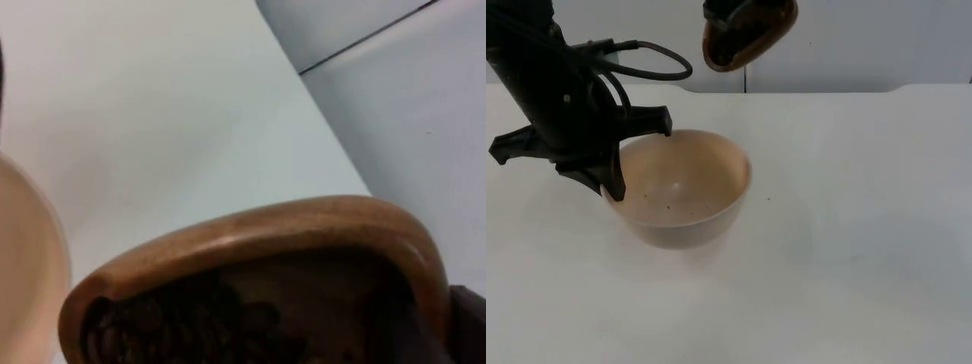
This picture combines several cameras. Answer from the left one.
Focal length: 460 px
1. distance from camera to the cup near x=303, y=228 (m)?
About 0.085 meters from the camera.
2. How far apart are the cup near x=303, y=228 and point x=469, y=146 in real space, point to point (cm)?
Roughly 40.8 centimeters.
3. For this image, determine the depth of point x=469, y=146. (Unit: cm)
Depth: 43.6 centimeters.
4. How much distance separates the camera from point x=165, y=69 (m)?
Approximately 0.398 meters.
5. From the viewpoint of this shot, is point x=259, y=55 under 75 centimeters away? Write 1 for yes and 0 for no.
1
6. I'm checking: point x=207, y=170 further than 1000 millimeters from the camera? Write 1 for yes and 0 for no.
0
